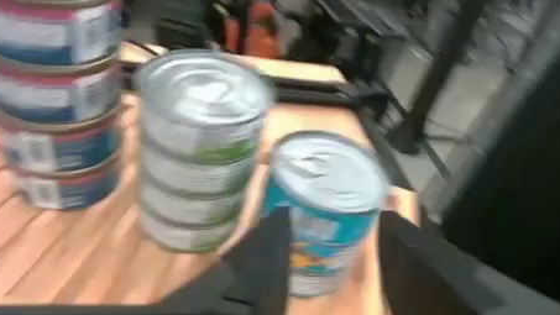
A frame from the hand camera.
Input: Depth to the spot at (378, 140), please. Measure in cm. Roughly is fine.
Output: Roughly 75 centimeters.
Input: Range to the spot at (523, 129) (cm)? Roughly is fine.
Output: 139 centimeters, roughly.
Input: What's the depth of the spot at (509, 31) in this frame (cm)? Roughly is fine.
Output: Maybe 371 centimeters.
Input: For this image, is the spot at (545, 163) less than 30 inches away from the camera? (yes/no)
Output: no
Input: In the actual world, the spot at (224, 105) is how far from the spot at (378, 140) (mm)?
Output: Best guess: 540 millimeters.
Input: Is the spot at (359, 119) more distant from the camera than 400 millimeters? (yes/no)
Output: yes
